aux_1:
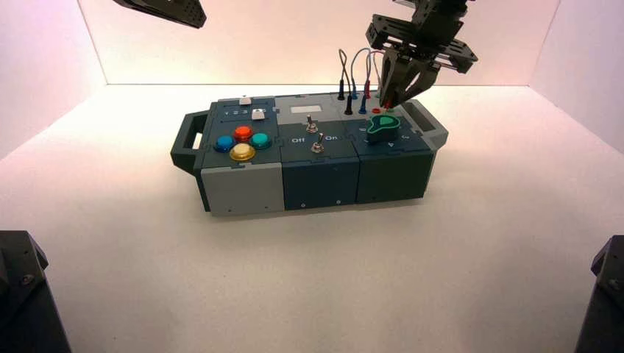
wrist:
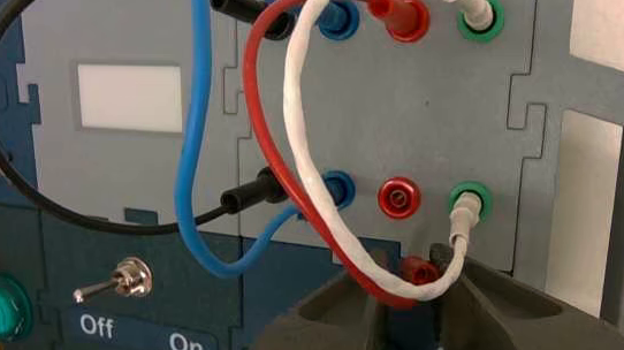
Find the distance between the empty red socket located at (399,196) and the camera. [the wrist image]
Depth: 16.2 centimeters.
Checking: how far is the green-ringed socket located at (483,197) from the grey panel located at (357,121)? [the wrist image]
About 4.8 centimeters apart.
